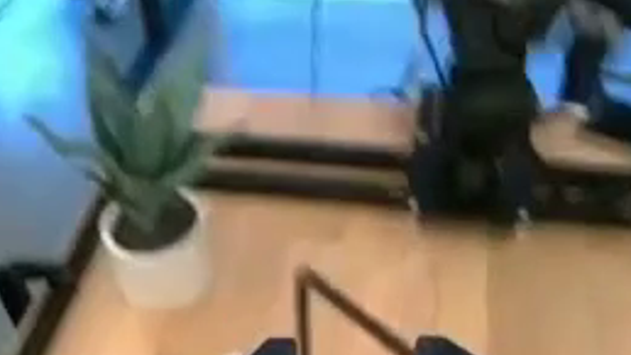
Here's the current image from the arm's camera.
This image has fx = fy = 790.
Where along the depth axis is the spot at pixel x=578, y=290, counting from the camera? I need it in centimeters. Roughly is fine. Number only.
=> 76
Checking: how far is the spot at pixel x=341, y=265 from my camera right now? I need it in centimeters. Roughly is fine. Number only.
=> 79
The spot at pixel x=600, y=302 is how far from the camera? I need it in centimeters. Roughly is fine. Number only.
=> 74
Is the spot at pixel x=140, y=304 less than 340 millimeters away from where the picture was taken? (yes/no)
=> no
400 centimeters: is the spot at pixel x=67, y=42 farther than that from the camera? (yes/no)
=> no
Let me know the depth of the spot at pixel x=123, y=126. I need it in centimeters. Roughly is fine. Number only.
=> 64
